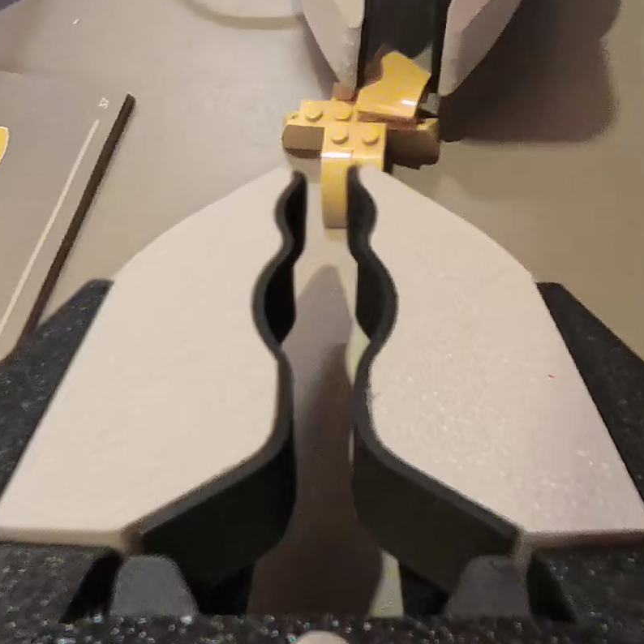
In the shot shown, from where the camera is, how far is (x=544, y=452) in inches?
2.86

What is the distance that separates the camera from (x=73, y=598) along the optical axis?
0.062 meters

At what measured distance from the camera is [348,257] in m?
0.175

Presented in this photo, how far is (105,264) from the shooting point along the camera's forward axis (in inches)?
7.18

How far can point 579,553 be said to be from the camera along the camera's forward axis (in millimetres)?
66

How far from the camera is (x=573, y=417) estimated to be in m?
0.076

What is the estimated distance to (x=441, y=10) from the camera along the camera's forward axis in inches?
5.88
